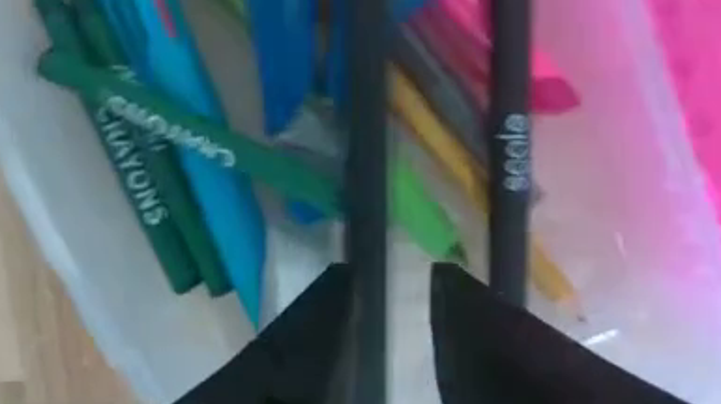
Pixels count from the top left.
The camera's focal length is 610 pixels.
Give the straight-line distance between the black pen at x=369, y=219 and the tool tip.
about 1.1 in
